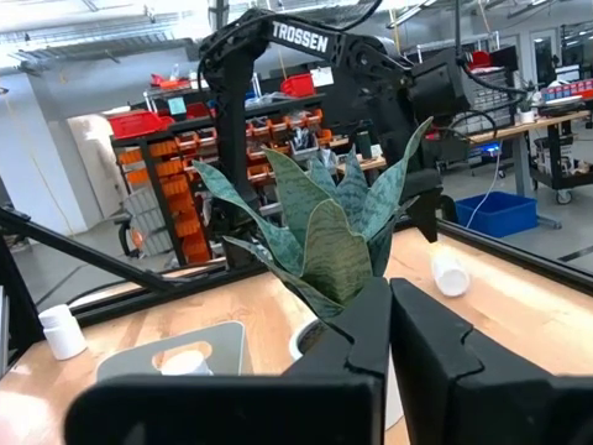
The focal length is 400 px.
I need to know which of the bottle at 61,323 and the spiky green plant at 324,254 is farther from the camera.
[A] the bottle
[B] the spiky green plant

A

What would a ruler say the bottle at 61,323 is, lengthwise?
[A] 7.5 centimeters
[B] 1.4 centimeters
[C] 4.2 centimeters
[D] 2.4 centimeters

A

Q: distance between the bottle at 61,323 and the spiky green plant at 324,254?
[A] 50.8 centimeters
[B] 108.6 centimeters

A

